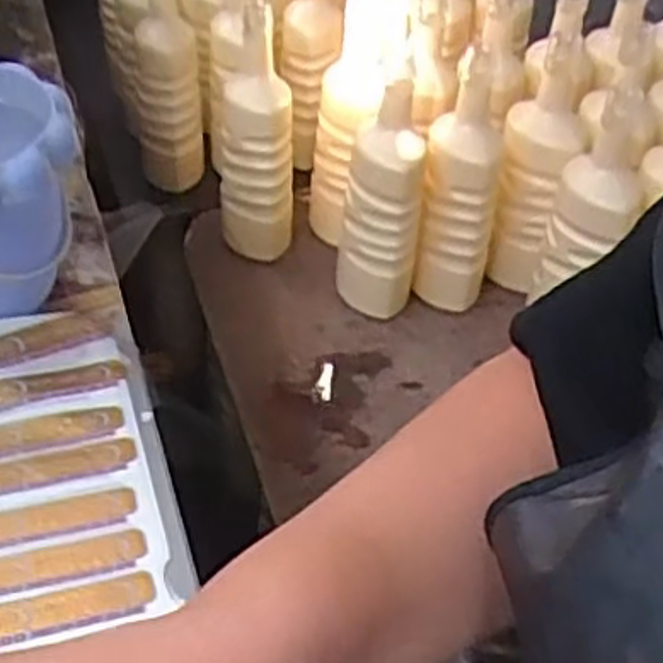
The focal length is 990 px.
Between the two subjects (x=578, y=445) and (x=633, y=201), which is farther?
(x=633, y=201)

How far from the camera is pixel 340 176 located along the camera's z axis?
1079mm

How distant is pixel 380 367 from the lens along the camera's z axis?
98.5 centimetres

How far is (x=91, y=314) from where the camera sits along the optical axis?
1.927 ft

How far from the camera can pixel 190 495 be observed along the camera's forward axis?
108.1 cm

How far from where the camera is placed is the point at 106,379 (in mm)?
549

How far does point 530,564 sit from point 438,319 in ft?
2.557

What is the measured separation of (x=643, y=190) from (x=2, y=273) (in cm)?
58.2

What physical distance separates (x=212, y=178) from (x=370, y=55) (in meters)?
0.238

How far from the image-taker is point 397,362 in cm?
98.4

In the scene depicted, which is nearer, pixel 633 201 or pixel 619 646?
pixel 619 646

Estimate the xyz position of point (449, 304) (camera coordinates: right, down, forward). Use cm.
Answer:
(12.6, -2.7, 109.1)

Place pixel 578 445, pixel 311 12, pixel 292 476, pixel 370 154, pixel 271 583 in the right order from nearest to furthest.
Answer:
pixel 271 583 → pixel 578 445 → pixel 292 476 → pixel 370 154 → pixel 311 12

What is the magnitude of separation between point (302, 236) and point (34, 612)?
0.767 meters

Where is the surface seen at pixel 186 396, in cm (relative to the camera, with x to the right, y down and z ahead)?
(-17.7, 8.0, 120.4)

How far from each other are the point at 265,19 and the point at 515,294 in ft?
1.245

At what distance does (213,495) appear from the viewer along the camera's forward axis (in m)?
1.094

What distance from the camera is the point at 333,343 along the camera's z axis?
1028 mm

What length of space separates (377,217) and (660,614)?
767 millimetres

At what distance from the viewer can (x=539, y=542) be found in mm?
273

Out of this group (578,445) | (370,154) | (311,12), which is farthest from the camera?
(311,12)

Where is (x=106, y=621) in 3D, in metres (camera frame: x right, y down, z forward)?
(-0.100, 0.129, 0.426)

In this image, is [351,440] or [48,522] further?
[351,440]
